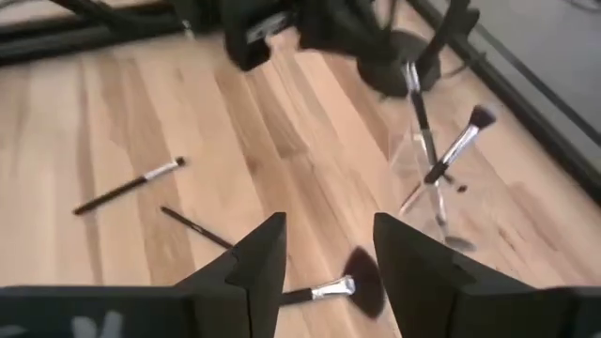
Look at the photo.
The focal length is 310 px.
Input: How far to go forward till I'm level with the fan brush located at 346,284?
A: 260 millimetres
B: 158 millimetres
Output: B
Input: Checking alignment with the fan brush located at 346,284: does the arm go left or right?
A: left
B: right
Output: B
Input: Up or down in my own frame, to aim at the fan brush located at 346,284?
A: down
B: up
Output: A
